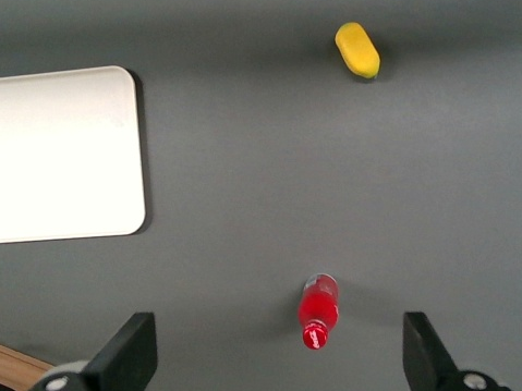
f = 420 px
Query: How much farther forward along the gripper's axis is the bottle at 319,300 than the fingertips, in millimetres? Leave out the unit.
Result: 371
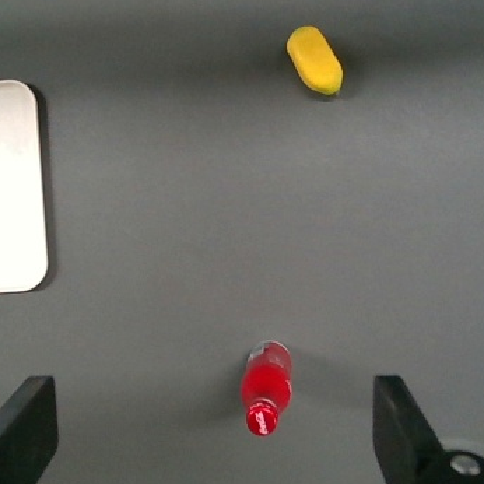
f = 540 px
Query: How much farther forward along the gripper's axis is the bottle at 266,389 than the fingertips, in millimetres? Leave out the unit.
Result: 349
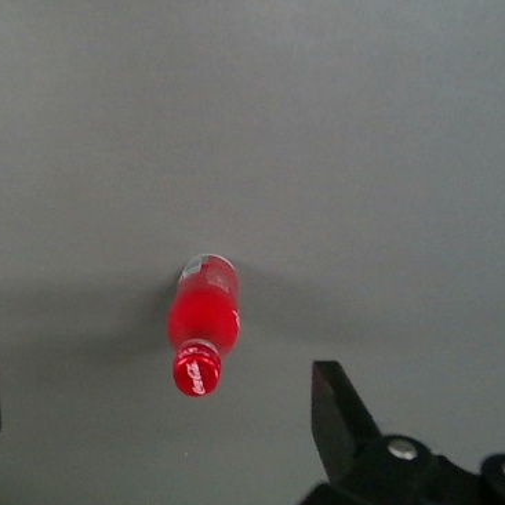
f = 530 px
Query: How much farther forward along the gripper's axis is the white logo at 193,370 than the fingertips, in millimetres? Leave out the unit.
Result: 152
